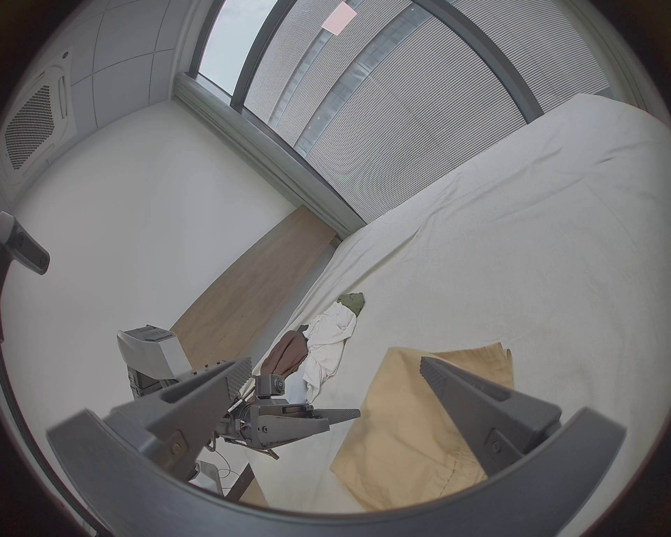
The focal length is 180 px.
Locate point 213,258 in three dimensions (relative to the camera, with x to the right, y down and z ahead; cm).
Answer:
(-77.2, -7.6, 102.3)

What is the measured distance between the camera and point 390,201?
4.131ft

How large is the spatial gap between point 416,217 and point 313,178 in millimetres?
888

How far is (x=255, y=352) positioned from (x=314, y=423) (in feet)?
3.009

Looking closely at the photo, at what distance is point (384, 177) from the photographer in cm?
116.3

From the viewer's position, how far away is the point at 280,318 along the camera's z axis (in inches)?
42.04

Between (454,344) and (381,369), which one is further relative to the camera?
(381,369)

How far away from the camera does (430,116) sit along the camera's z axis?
30.62 inches

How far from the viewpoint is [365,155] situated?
3.679ft

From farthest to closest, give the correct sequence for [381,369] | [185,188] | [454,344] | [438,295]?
[185,188]
[438,295]
[381,369]
[454,344]

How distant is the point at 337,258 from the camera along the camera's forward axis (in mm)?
1260

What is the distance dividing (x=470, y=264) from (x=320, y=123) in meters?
1.334

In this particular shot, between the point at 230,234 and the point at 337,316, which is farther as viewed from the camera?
the point at 230,234

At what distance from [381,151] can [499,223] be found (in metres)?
0.992

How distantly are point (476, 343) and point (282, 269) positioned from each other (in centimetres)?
112.9

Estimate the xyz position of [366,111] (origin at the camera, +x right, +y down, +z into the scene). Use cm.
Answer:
(19.9, -100.0, 91.2)

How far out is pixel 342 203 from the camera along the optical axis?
1.341m

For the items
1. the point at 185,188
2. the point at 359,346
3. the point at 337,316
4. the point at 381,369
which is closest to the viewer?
the point at 381,369

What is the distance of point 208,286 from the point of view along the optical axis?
0.953 metres

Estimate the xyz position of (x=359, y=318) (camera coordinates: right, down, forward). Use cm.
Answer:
(7.3, 14.6, 54.0)

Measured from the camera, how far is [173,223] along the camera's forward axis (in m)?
0.919

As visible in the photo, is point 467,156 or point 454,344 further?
point 467,156

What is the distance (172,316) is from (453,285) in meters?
1.251
